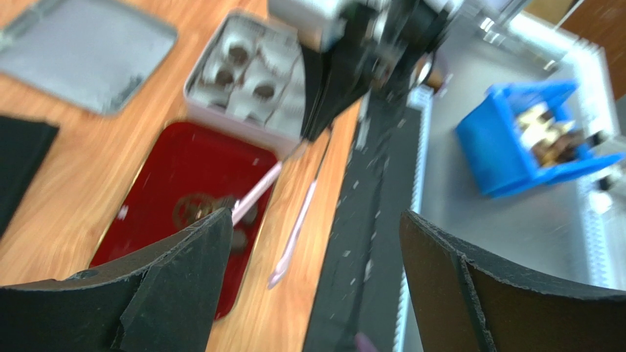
Q: Is the gripper going to be short of the red tray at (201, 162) even after moving 52 centimetres in the direction it points? Write 1 for yes and 0 for no.
A: 0
Q: Tell me the sideways offset of the round chocolate at (237, 54) relative to the end effector.
A: Just about 12.5 centimetres left.
Q: How far do I need to slide sideways to line up with the red tray?
A: That's 16.0 centimetres left.
Q: Does the TCP fall short of the round chocolate at (237, 54) after 22 centimetres along its heading? Write 1 for yes and 0 for no.
A: 1
